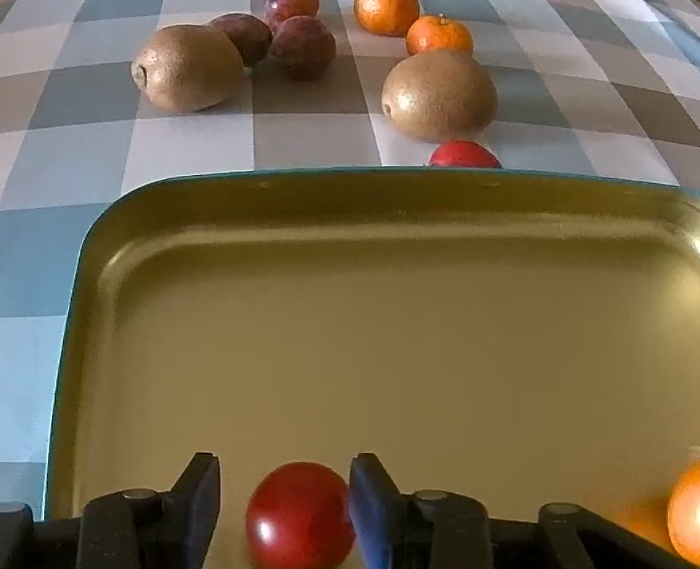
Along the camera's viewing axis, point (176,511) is 9.9 cm out.
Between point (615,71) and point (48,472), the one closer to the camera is point (48,472).
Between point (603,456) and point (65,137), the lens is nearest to point (603,456).
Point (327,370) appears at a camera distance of 22.1 cm.
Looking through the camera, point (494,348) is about 23.6 cm away.
